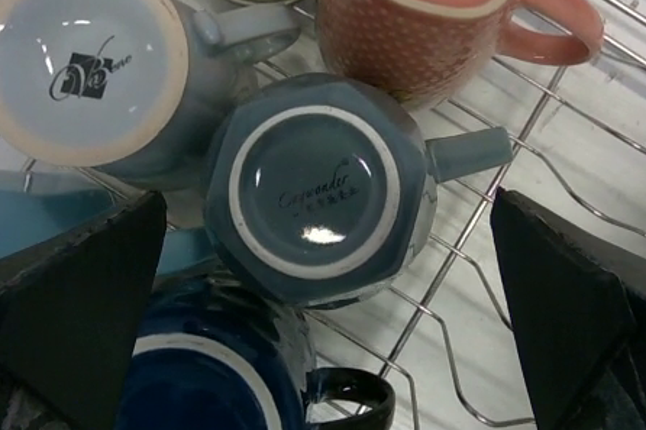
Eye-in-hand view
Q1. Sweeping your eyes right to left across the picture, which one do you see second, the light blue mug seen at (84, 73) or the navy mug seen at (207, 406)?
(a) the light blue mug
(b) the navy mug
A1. (a) the light blue mug

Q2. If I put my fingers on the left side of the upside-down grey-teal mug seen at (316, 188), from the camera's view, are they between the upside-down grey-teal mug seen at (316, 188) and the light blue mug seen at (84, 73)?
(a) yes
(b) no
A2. (a) yes

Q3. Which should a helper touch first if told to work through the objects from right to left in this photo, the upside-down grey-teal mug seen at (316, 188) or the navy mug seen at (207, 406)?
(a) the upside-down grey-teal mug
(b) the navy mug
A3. (a) the upside-down grey-teal mug

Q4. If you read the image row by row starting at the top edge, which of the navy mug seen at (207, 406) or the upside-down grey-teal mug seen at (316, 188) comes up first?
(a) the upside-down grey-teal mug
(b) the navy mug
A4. (a) the upside-down grey-teal mug

